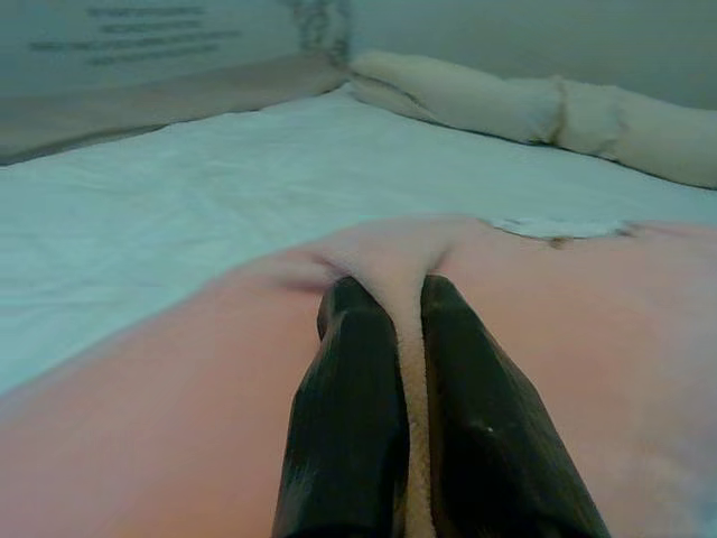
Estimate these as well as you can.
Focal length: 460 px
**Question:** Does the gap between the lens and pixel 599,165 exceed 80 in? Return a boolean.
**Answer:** False

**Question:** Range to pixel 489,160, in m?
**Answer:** 0.794 m

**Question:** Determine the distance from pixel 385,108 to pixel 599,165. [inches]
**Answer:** 17.9 in

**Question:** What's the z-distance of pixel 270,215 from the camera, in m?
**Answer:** 0.540 m

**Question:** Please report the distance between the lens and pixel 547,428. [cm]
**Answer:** 6.0 cm

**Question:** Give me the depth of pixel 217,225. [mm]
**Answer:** 505 mm

